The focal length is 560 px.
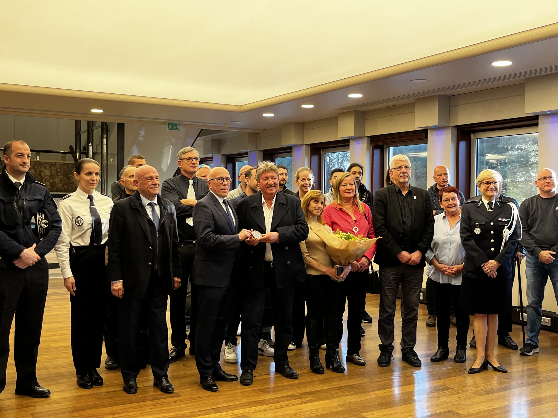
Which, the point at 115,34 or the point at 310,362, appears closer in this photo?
the point at 310,362

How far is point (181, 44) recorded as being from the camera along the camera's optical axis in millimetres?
6859

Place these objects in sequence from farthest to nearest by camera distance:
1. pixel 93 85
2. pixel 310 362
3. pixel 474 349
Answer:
pixel 93 85
pixel 474 349
pixel 310 362

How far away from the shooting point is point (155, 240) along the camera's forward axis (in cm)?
399

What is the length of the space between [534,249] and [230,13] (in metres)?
3.90

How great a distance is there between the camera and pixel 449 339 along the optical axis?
5.75m

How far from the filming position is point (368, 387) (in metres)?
4.21

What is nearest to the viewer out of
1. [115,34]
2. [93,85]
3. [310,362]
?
[310,362]

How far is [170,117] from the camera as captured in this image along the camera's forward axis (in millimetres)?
9734

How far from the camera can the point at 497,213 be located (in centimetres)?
468

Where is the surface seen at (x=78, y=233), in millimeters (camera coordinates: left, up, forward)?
(1471, -176, 4094)

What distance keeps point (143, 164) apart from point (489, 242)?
3.11 meters

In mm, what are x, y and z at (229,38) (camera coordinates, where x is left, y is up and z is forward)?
(586, 2031, 6637)

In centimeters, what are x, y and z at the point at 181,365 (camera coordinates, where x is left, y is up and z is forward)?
(83, -134, 476)

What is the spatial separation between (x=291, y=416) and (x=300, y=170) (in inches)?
104

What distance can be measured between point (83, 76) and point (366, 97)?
13.3 feet

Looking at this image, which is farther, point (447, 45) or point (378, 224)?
point (447, 45)

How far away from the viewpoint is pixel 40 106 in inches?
339

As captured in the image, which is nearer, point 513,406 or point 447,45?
point 513,406

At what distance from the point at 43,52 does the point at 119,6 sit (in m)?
1.80

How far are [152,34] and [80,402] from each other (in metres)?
4.28

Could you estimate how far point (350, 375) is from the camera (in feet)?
14.8

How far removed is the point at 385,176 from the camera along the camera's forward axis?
9430mm
